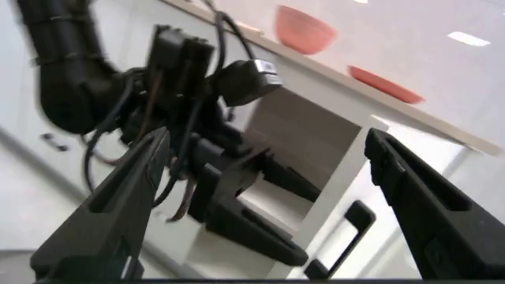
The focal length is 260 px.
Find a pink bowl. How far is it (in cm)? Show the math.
Pixel: (305, 35)
Endpoints: (276, 20), (328, 44)
Apparent size = sqrt((328 - 276)^2 + (44 - 20)^2) = 57 px
Actual size ≈ 12.3 cm
Distance from the camera = focal length * actual size / apparent size = 260 * 12.3 / 57 = 56.1 cm
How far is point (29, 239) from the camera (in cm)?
76.6
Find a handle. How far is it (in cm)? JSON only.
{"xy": [48, 137], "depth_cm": 87.1}
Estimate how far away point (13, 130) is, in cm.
94.7
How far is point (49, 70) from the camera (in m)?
0.24
